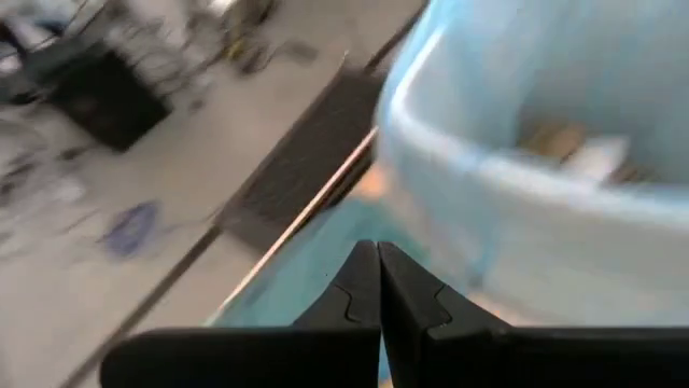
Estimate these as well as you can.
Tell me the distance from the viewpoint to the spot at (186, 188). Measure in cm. Looks like 184.8 cm.
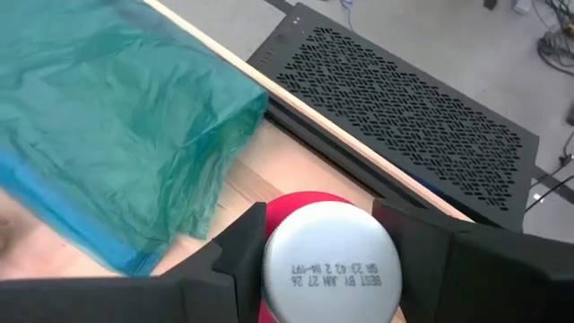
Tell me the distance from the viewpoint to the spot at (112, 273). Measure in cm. Looks like 23.1 cm.
